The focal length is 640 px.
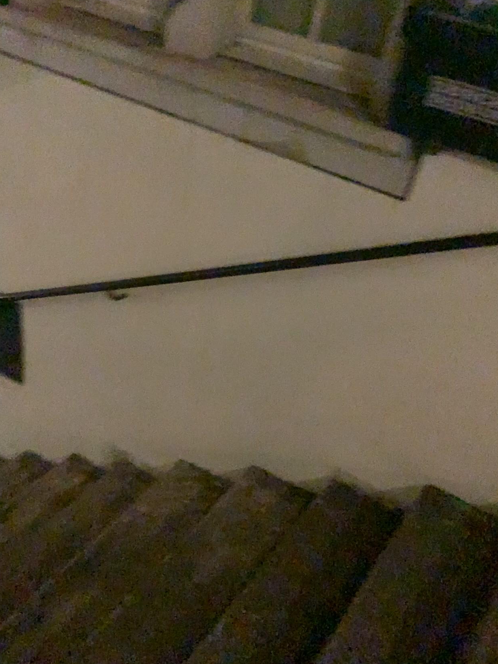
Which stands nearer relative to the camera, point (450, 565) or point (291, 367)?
point (450, 565)

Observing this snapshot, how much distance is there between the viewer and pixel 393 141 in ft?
5.38

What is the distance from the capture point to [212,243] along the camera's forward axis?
6.98ft

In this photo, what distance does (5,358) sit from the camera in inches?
122

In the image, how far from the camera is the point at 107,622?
1.89 metres

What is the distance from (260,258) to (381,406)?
2.00 ft

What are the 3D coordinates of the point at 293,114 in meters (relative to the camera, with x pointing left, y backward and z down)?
(-0.12, -1.73, -0.60)

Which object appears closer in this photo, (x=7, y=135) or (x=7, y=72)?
(x=7, y=72)

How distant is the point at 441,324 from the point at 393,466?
1.86ft

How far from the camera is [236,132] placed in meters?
1.89

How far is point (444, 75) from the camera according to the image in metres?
1.48

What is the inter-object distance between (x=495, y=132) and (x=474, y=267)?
368 millimetres

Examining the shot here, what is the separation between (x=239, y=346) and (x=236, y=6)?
3.59ft

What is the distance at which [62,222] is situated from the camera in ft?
8.06

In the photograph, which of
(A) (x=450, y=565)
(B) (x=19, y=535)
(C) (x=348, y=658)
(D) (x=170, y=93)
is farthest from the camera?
(B) (x=19, y=535)

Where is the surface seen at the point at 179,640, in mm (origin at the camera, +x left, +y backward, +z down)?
(199, -1851, 881)

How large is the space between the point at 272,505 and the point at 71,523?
83 centimetres

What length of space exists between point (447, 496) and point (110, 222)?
58.7 inches

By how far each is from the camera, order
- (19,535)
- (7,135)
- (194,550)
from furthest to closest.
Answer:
(19,535) > (7,135) > (194,550)

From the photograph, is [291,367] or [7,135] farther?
[7,135]

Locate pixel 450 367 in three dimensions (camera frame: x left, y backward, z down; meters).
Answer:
(-0.58, -1.85, 0.10)

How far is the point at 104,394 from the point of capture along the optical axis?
280cm

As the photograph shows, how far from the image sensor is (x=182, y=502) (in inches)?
97.5
